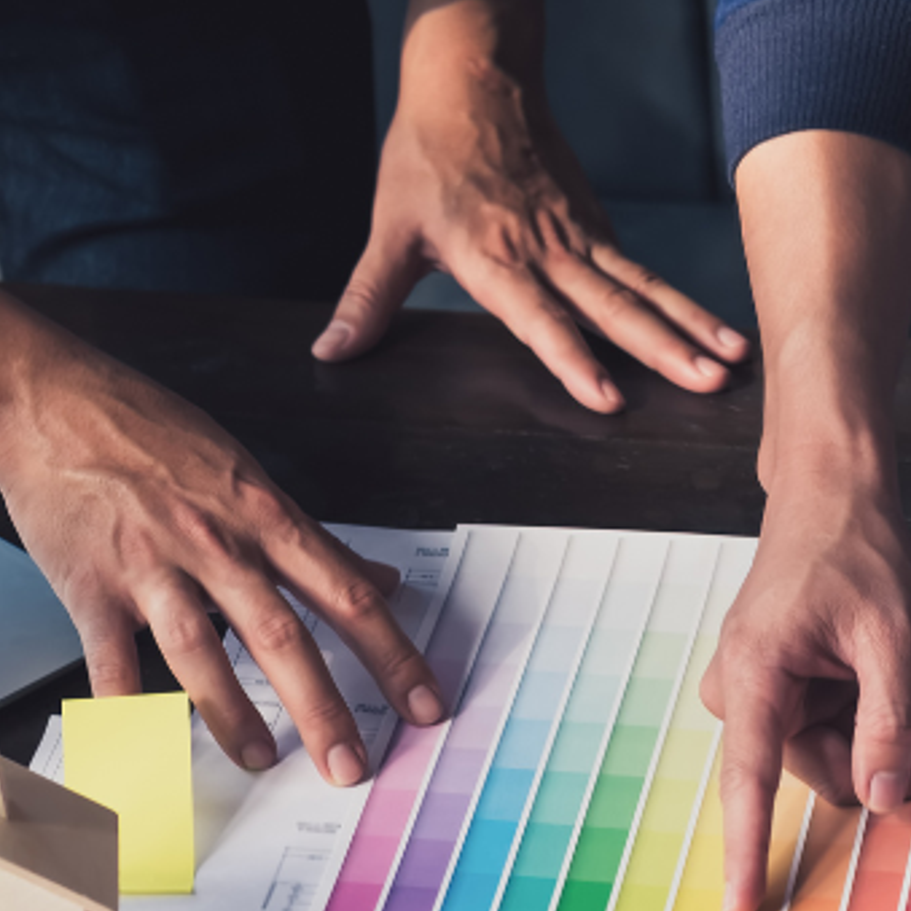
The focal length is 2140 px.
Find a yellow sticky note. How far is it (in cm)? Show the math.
Location: (138, 783)
Edge pixels: (111, 697), (173, 890)
Size in the image = sqrt((173 - 111)^2 + (890 - 697)^2) = 203 px
True size: about 6.5 cm
Depth = focal length * true size / size in the image = 2140 * 6.5 / 203 = 68.5 cm
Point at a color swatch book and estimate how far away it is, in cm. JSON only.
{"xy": [608, 823], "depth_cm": 68.2}
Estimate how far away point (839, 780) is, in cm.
68.1
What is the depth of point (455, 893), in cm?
66.7
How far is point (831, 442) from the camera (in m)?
0.712
